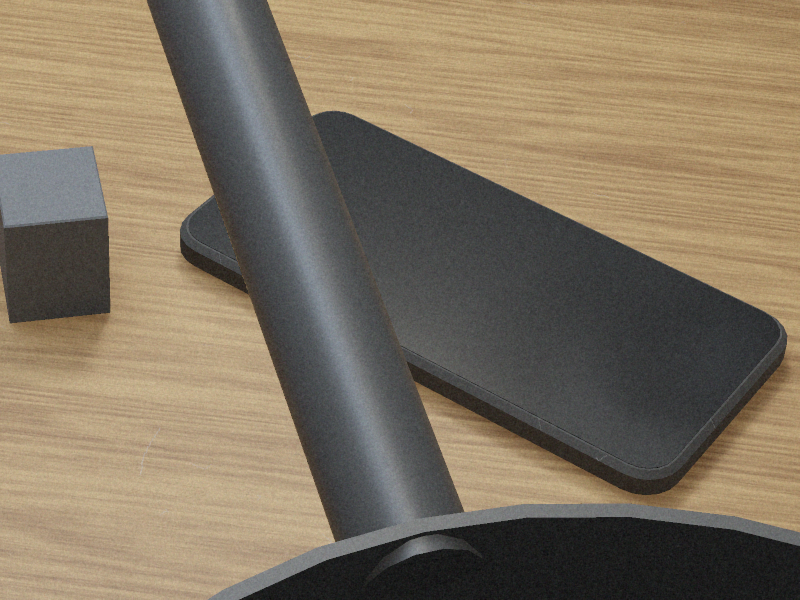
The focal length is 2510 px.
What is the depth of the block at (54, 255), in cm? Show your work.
Real size ~ 4.0 cm
Endpoints: (45, 150), (60, 317)
Apparent size = sqrt((60 - 45)**2 + (317 - 150)**2) = 168 px
Distance from the camera = focal length * real size / apparent size = 2510 * 4.0 / 168 = 59.8 cm
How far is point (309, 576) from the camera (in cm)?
39.4
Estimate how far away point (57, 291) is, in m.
0.593
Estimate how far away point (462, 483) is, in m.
0.567
